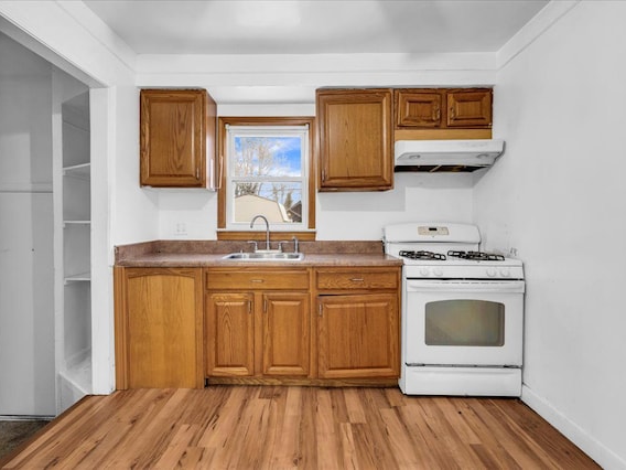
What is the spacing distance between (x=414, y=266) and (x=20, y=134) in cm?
322

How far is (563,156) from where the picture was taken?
222cm

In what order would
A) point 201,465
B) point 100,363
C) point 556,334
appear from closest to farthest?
point 201,465 → point 556,334 → point 100,363

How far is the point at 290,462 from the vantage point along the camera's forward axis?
1.91 meters

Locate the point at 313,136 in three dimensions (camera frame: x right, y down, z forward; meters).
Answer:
(0.00, -0.87, 3.48)

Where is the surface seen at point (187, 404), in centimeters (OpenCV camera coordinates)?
(-80, 109, 254)

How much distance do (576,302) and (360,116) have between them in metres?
1.90

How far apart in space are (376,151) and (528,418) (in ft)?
6.69

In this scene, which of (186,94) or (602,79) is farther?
(186,94)

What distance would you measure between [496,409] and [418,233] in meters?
1.38

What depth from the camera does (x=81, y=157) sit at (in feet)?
11.0

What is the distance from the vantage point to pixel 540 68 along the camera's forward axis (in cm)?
244

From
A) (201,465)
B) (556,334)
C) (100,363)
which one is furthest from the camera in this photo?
(100,363)

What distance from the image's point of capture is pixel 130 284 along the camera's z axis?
275 cm

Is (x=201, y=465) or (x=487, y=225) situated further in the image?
(x=487, y=225)

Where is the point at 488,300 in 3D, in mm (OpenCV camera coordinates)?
(1172, 437, 2643)

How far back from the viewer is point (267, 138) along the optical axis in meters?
3.52

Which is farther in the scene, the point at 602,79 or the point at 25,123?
the point at 25,123

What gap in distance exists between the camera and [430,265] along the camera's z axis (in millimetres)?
2684

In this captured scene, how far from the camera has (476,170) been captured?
3.31 m

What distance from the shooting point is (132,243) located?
2965 millimetres

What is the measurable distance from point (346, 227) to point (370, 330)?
3.28 ft

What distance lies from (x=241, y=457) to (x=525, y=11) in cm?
300
